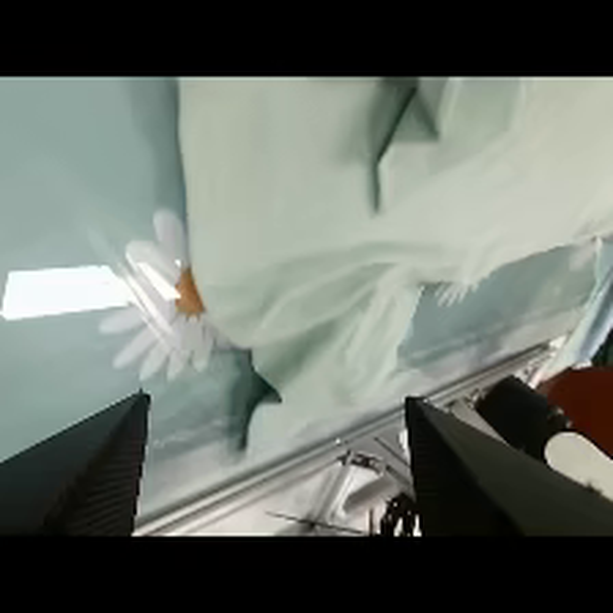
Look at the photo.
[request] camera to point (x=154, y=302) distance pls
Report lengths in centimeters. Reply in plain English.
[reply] Close to 31.9 centimetres.
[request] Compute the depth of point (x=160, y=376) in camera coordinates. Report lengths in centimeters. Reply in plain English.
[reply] Maybe 35.4 centimetres.
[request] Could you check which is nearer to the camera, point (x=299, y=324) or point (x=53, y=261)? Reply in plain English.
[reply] point (x=53, y=261)
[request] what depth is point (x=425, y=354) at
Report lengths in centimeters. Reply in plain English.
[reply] Close to 61.1 centimetres.
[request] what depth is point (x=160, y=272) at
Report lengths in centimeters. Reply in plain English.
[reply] It's about 31.1 centimetres away.
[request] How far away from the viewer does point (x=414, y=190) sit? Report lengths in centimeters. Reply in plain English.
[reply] 43.3 centimetres from the camera.
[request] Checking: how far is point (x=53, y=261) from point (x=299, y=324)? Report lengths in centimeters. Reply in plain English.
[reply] Around 18.8 centimetres.
